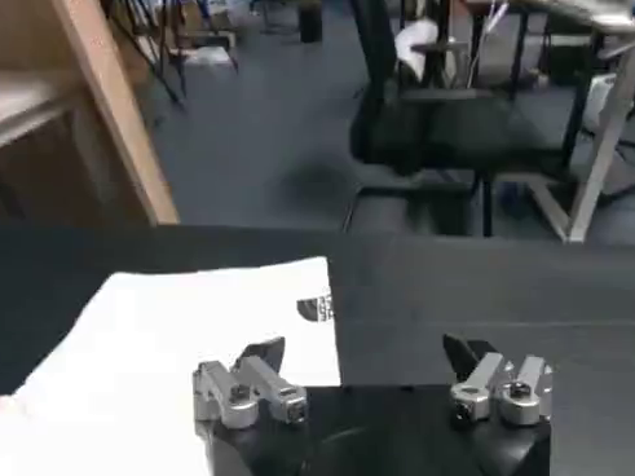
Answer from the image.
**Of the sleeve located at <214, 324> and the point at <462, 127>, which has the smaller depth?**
sleeve located at <214, 324>

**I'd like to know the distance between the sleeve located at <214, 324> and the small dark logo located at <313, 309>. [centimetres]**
7.5

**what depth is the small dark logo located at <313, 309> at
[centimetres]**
32.3

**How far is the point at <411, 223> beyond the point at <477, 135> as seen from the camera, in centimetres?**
49.9

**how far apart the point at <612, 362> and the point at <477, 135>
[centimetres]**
129.7

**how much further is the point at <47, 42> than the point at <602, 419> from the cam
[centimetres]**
90.3

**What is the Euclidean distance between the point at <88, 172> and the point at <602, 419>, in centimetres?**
121.7

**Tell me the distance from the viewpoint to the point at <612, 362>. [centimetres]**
25.6

